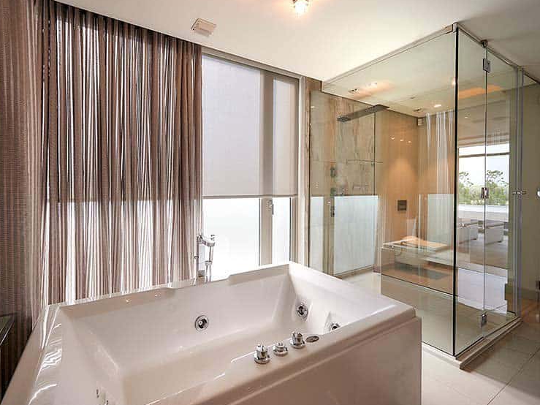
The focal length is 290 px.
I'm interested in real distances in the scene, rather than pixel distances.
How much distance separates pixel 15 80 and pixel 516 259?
166 inches

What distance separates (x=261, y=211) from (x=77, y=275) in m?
1.75

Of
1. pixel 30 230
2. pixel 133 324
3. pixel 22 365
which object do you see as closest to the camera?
pixel 22 365

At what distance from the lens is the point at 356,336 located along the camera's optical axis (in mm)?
1331

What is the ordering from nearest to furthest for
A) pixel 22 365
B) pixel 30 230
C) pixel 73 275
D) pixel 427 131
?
pixel 22 365, pixel 30 230, pixel 73 275, pixel 427 131

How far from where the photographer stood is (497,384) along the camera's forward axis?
2014mm

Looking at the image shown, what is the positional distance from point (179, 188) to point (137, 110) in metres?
0.70

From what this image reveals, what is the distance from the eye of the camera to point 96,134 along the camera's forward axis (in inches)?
80.4

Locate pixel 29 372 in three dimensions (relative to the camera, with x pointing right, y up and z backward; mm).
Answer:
(-842, -593, -979)

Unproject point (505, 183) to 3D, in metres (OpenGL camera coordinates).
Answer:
(2.18, 0.18, -2.83)

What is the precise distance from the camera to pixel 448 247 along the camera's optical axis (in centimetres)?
232

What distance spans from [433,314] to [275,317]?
1291 millimetres

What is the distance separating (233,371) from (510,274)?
10.1 feet

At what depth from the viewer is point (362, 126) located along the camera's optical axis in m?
2.94

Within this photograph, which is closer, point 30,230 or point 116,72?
point 30,230

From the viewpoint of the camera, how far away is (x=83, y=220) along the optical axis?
202 cm

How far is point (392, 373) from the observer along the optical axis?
4.72 feet

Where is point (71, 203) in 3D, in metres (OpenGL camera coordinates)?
(-1.41, -0.01, -1.98)

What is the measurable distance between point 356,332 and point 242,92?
237cm

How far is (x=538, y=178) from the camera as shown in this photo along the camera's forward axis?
3.37 metres

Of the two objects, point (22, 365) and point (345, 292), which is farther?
point (345, 292)

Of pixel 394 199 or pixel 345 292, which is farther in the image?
pixel 394 199

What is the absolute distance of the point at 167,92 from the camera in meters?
2.35
